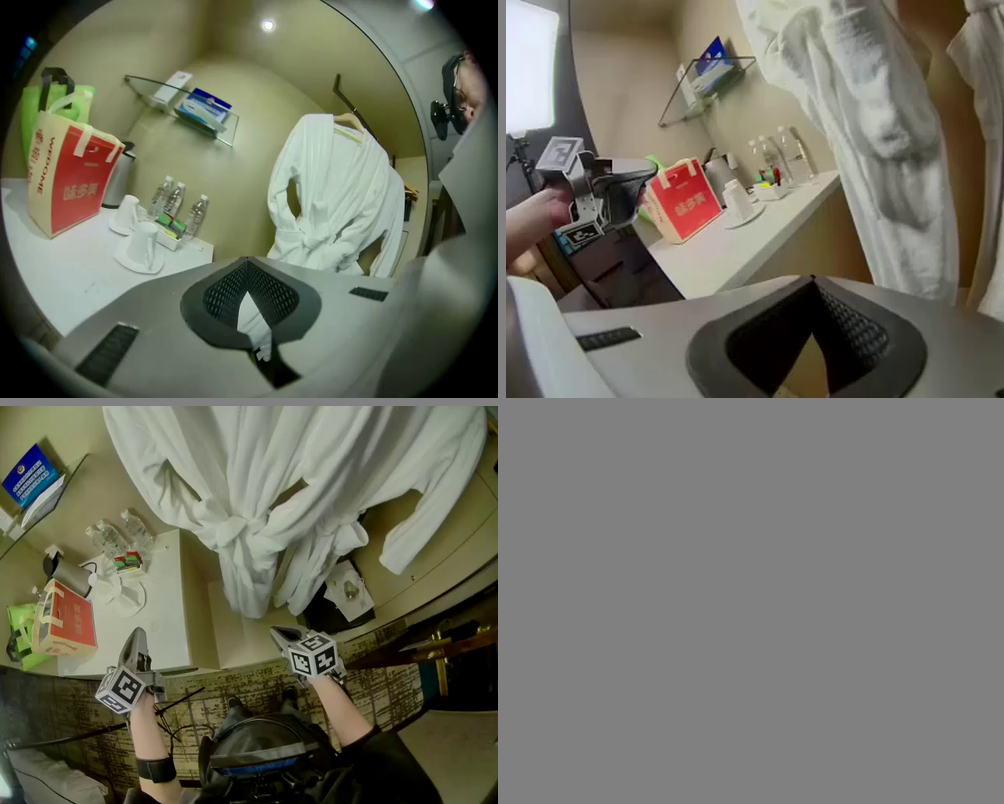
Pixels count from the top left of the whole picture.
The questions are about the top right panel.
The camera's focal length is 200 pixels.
the depth at point [722, 135] (inches)? Digits only. -> 40.7
Point [677, 247] and point [732, 88]: which of them is farther from the lens? -> point [732, 88]
Please tell me the depth of point [699, 96] as seen from the camera. Measure in inches. Digits only. -> 33.1
From the camera's point of view, is point [744, 320] or point [796, 219] farther away? -> point [796, 219]
